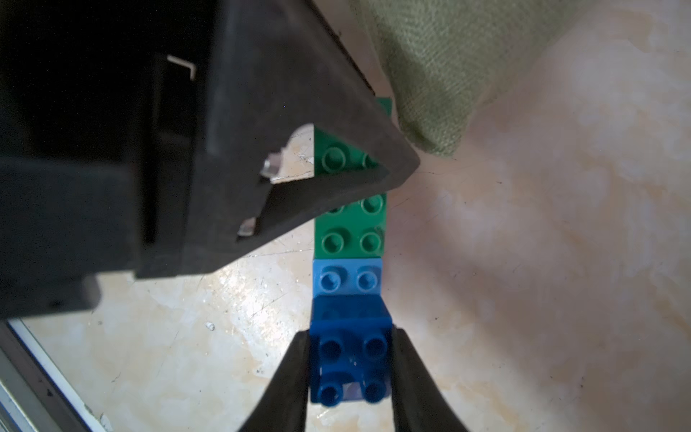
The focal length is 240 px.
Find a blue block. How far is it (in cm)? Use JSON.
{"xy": [346, 276], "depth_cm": 10.9}
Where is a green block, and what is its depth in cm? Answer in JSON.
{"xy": [349, 228], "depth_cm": 10.9}
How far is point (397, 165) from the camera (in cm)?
8.6
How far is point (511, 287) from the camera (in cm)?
18.6
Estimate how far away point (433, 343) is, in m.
0.185
